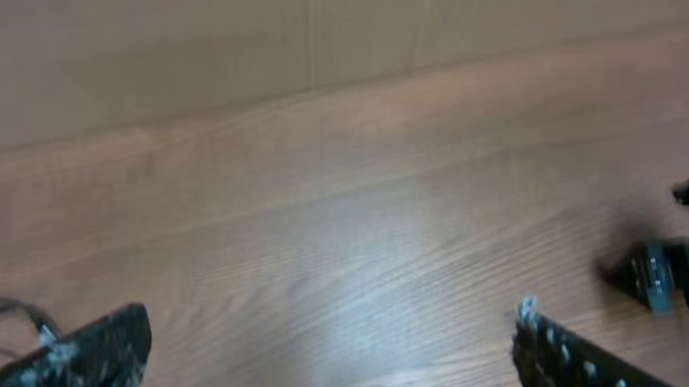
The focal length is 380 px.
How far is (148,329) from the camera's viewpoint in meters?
0.094

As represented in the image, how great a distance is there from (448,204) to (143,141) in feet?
1.327

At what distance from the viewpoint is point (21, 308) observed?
39.3 cm

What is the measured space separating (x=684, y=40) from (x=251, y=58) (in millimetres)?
683

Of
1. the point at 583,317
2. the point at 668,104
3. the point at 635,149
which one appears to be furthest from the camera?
the point at 668,104

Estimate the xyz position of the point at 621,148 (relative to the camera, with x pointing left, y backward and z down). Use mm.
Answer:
(-381, -517, -63)

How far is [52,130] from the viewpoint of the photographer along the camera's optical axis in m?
0.463

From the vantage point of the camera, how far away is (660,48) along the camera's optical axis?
599mm

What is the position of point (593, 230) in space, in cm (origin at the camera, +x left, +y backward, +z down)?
(-30.8, -46.4, 4.6)

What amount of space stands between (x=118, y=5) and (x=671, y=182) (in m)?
0.685

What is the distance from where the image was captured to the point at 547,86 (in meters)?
0.556

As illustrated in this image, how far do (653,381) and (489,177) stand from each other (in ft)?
1.477

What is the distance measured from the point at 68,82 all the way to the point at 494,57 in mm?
570

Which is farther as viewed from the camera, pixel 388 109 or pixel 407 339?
pixel 388 109

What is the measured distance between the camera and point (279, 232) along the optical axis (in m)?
0.444

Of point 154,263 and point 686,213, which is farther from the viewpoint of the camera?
point 686,213

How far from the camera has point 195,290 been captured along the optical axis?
0.411 meters

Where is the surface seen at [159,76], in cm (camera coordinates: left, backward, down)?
(22.0, -43.9, -13.9)

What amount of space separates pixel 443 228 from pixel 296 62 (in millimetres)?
279

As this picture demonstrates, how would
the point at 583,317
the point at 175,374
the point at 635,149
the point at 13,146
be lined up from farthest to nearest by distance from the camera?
the point at 635,149, the point at 13,146, the point at 583,317, the point at 175,374

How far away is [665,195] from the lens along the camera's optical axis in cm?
48.9

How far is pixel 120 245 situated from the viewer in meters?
0.428

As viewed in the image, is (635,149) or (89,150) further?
(635,149)
